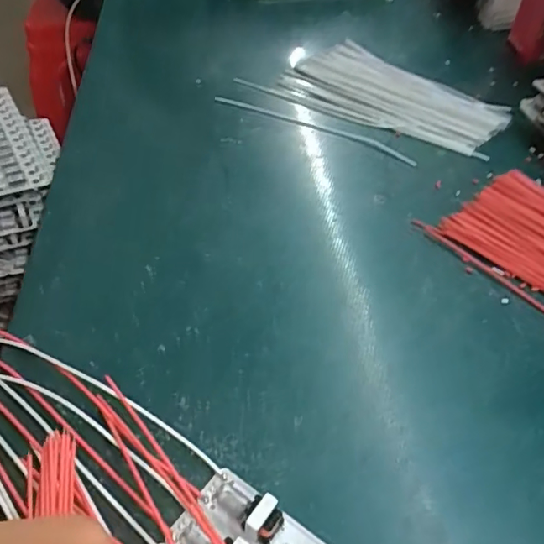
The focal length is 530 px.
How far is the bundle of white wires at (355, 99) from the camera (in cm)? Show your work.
Edge pixels: (234, 78), (511, 117)
Real size ~ 17.8 cm
Size in pixels = sqrt((511 - 234)**2 + (117 - 78)**2) = 280 px
Distance = focal length * real size / size in pixels = 530 * 17.8 / 280 = 33.7 cm
